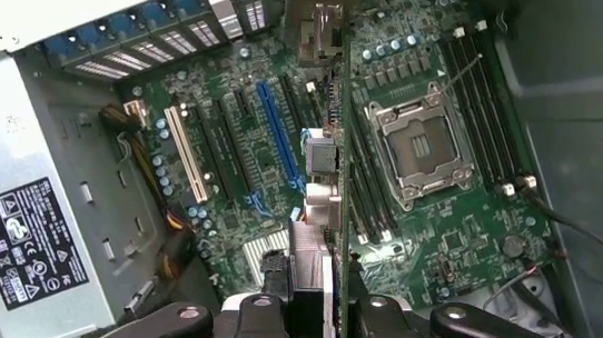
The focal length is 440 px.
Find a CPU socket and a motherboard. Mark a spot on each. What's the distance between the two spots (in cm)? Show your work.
CPU socket: pixel (422, 145), depth ≈ 39.1 cm
Motherboard: pixel (441, 226), depth ≈ 39.6 cm
Offset across the image ≈ 7.6 cm
Depth offset = 39.6 - 39.1 = 0.5 cm
Distance = √(offset across the image² + depth offset²) = √(7.6² + 0.5²) = 7.6 cm
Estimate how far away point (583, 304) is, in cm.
39.4
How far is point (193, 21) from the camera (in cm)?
28.9
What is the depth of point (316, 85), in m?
0.375
